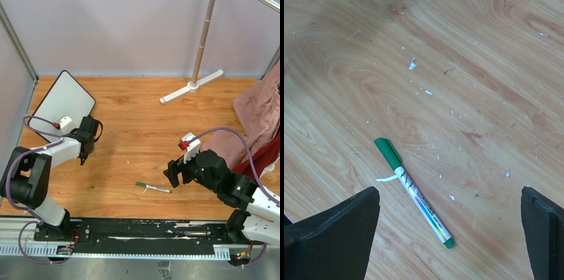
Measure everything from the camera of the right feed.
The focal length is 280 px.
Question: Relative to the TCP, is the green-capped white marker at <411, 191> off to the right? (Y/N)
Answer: N

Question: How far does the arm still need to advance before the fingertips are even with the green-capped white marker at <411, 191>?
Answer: Roughly 8.3 cm

